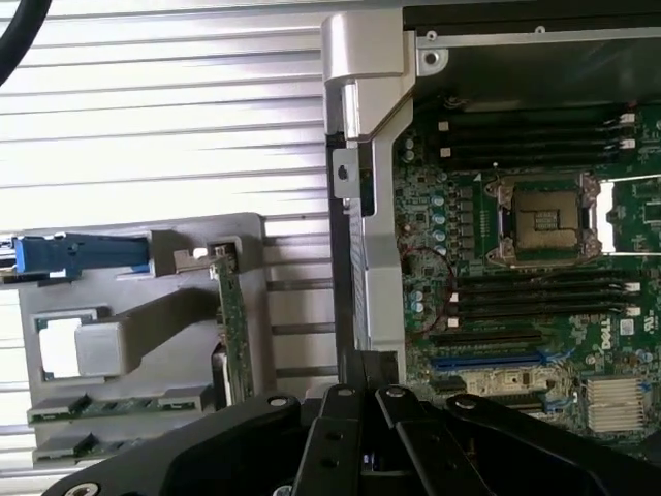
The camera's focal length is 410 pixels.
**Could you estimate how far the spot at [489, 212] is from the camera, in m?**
Looks like 0.336 m.

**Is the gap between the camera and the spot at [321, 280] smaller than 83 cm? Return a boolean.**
true

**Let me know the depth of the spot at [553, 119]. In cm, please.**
I'd say 33.2 cm.

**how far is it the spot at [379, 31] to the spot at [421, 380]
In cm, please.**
roughly 27.0 cm

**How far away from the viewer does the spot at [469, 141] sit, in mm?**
Approximately 330 mm.

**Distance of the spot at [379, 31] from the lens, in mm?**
184 mm.

